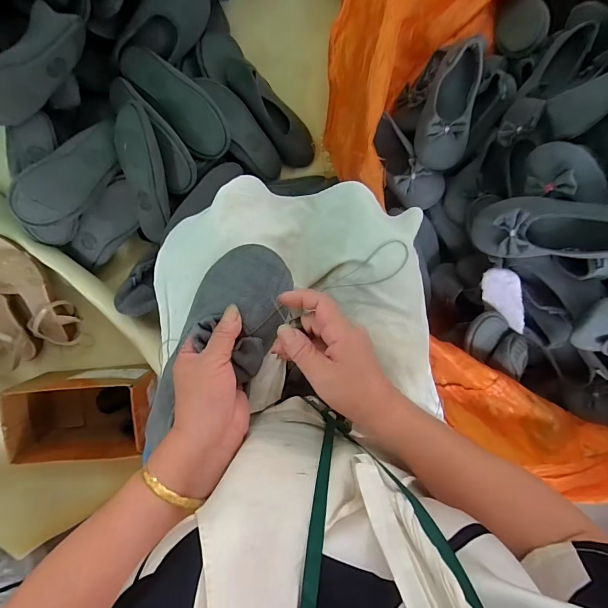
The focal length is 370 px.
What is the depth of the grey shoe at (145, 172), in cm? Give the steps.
Edges: (122, 107), (163, 237)
Actual size across the view ≈ 24.6 cm
Size in the image = √((163 - 122)² + (237 - 107)²) = 136 px
Depth = focal length × actual size / size in the image = 370 × 24.6 / 136 = 66.9 cm
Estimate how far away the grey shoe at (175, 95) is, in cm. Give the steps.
Edges: (130, 46), (226, 151)
Actual size across the view ≈ 26.5 cm
Size in the image = √((226 - 130)² + (151 - 46)²) = 142 px
Depth = focal length × actual size / size in the image = 370 × 26.5 / 142 = 69.0 cm
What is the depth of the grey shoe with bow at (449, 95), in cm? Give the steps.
Edges: (471, 37), (441, 172)
Actual size across the view ≈ 26.6 cm
Size in the image = √((471 - 441)² + (172 - 37)²) = 138 px
Depth = focal length × actual size / size in the image = 370 × 26.6 / 138 = 71.3 cm
